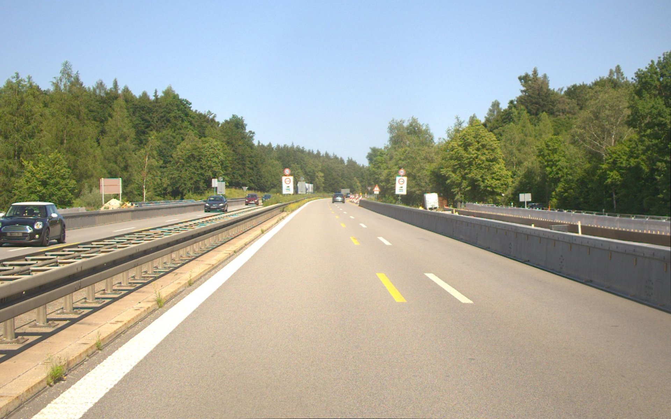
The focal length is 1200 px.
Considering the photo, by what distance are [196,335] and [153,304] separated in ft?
8.27

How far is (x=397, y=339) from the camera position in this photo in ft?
39.5

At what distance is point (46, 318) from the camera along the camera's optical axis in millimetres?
12306

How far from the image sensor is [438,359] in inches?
423

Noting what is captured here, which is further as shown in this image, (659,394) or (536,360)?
(536,360)

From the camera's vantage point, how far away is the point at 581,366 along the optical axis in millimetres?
10383

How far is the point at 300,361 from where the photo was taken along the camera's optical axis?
34.2 feet

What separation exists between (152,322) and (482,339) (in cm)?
365

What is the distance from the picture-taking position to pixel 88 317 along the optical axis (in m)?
12.9

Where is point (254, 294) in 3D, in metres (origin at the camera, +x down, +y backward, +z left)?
(1.26, -17.04, 1.11)

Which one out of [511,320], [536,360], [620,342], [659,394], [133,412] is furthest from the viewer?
[511,320]

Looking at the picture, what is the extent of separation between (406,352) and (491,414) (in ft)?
10.2

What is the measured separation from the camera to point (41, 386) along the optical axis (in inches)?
338

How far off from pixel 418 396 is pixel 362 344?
2.87 m

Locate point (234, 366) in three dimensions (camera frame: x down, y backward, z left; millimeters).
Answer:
(1342, -10032, 827)

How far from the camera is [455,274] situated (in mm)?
21607

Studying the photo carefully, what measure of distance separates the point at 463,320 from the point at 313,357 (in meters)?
3.57

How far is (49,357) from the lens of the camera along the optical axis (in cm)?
991

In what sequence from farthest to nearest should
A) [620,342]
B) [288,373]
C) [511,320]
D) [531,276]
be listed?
[531,276]
[511,320]
[620,342]
[288,373]

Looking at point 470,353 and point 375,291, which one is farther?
point 375,291

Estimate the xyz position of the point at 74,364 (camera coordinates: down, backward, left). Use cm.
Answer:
(125, -948, 205)

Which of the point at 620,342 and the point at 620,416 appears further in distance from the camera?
the point at 620,342

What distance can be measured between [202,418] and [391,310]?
23.8ft
